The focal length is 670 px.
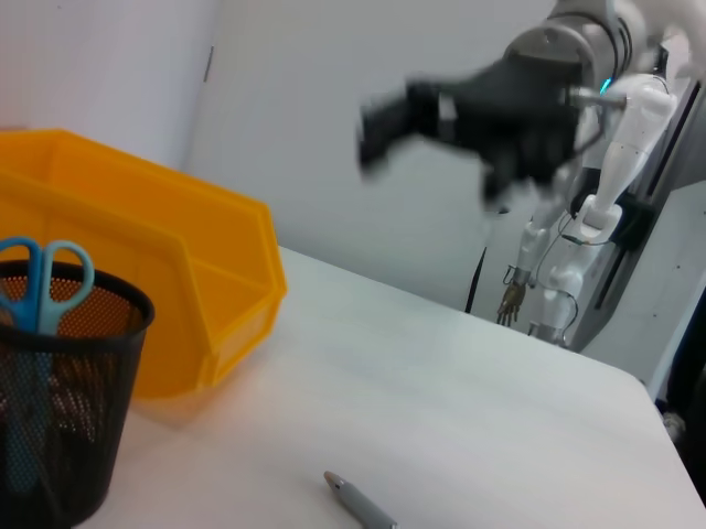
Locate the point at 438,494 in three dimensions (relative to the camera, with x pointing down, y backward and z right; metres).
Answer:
(0.147, -0.437, 0.060)

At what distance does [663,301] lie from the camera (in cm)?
198.1

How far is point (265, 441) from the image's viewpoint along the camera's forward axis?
17.08 inches

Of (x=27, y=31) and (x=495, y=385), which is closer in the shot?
(x=27, y=31)

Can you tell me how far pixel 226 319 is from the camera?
1.713 ft

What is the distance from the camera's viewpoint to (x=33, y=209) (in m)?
0.405

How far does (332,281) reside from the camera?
30.60 inches

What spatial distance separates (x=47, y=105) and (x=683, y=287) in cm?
186.6

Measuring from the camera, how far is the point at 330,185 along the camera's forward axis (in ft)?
2.840

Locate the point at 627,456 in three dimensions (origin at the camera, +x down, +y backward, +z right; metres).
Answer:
(0.161, -0.575, 0.238)

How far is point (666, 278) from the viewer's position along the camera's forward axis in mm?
1961

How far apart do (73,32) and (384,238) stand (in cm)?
44.3

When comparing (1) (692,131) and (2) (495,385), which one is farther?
(1) (692,131)

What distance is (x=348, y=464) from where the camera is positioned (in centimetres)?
43.7

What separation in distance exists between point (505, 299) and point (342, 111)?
180.7 centimetres

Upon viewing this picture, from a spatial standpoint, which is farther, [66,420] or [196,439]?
[196,439]

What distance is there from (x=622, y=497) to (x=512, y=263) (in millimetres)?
2200

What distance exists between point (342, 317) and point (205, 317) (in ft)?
0.968

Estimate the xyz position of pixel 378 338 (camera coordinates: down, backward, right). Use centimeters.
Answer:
(7.0, -65.7, 3.2)

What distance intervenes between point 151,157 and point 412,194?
0.319m

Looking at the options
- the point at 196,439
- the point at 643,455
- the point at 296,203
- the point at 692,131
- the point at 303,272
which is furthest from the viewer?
the point at 692,131

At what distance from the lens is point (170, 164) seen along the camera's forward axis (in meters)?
0.853

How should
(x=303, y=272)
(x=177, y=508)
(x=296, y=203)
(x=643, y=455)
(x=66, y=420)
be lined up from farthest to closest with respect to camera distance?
(x=296, y=203)
(x=303, y=272)
(x=643, y=455)
(x=177, y=508)
(x=66, y=420)
